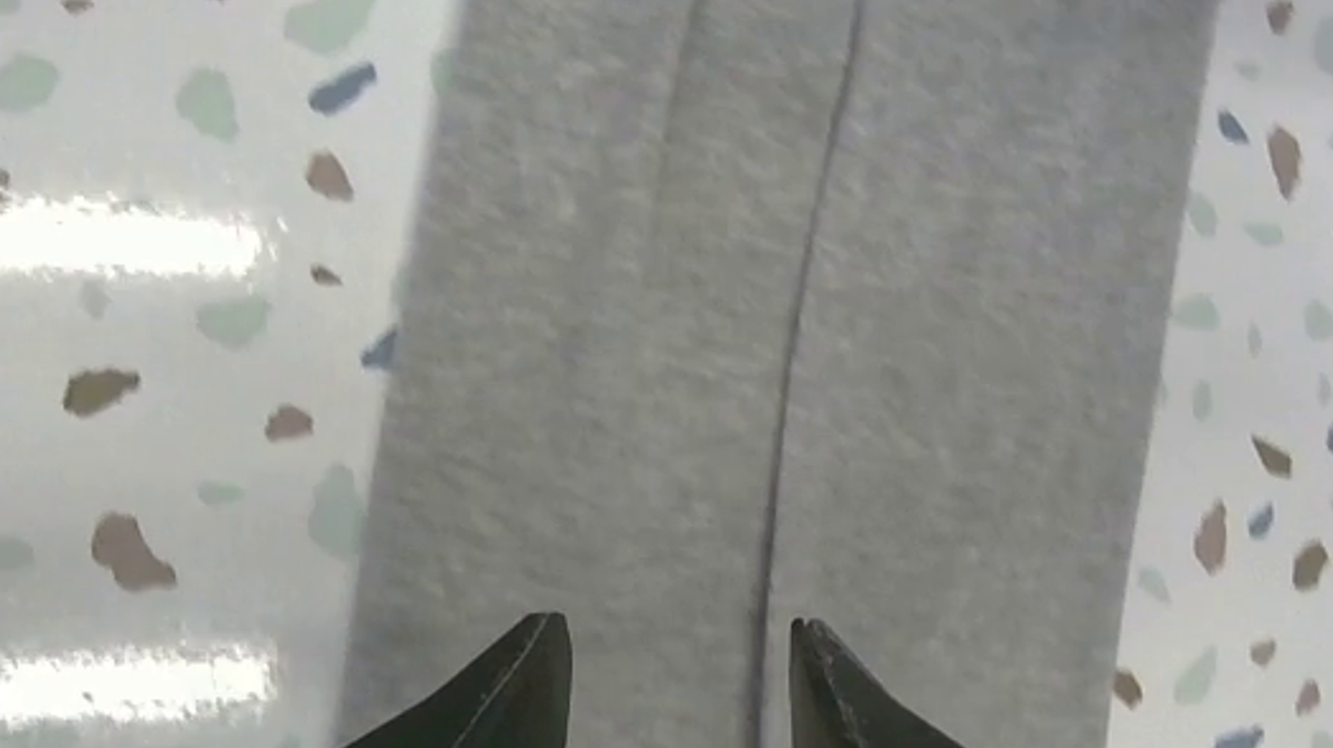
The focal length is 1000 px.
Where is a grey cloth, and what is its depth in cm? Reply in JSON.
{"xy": [695, 136], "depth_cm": 24.3}
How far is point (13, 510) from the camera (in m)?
0.206
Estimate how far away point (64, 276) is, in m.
0.206
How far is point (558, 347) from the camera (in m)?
0.237
